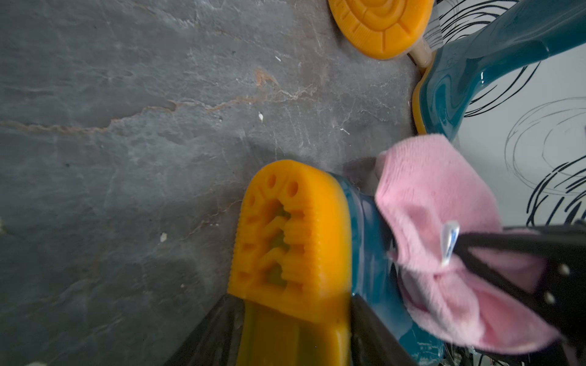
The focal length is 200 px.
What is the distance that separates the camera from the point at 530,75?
1.648 feet

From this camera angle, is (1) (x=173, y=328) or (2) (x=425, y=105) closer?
(1) (x=173, y=328)

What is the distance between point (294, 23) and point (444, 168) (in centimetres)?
17.2

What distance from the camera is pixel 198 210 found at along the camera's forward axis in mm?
111

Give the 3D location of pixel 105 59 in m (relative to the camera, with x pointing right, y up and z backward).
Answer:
(-0.085, 0.054, -0.094)

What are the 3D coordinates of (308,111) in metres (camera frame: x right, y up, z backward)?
(0.015, 0.060, -0.178)

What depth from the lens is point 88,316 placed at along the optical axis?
80 millimetres

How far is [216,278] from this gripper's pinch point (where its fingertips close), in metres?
0.045

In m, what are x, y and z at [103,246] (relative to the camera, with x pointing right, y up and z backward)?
(-0.079, -0.024, -0.086)

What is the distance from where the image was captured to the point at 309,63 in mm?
187

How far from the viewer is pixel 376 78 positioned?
0.901 ft

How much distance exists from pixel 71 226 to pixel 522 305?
25.8 cm

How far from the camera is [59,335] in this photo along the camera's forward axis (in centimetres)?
7.5

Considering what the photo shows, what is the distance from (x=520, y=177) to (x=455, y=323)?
61.5 cm

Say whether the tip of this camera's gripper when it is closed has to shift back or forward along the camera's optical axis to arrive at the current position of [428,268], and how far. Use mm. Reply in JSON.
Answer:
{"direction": "forward", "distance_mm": 43}

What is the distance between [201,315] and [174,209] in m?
0.053

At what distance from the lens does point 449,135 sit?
1.048 feet

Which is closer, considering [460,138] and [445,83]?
[445,83]

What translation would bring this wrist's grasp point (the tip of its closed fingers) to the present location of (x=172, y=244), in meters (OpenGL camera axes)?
(-0.059, 0.023, -0.006)

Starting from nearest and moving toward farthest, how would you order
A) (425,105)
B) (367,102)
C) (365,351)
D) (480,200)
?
(365,351), (480,200), (367,102), (425,105)

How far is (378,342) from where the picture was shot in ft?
0.215

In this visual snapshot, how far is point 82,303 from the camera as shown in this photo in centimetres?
8.0

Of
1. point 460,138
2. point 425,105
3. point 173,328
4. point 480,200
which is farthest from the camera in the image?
point 460,138

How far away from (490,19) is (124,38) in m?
0.843

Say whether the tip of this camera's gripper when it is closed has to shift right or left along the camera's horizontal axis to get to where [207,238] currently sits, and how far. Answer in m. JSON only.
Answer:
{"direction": "left", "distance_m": 0.046}

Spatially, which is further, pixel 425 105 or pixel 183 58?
pixel 425 105

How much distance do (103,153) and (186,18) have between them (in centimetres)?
8.7
